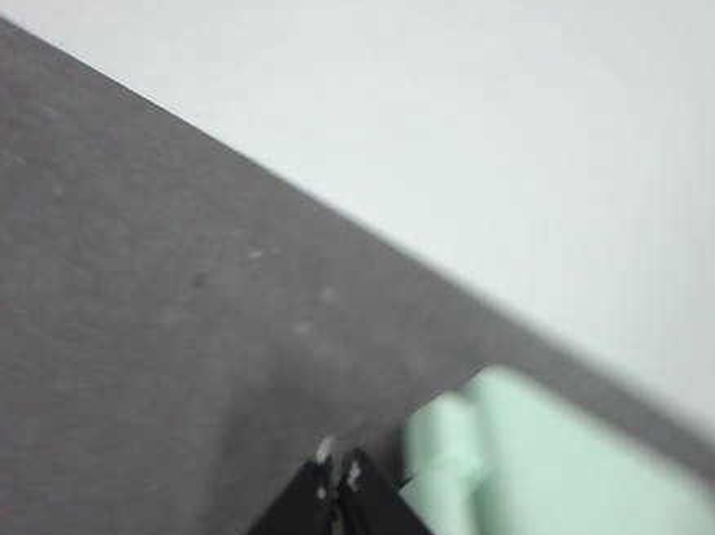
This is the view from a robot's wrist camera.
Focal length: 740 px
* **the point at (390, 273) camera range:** 68 centimeters
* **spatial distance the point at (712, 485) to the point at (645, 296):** 20 centimeters
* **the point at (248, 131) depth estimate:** 71 centimeters
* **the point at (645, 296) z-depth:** 79 centimeters
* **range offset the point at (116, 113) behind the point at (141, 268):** 19 centimeters
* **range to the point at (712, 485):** 70 centimeters
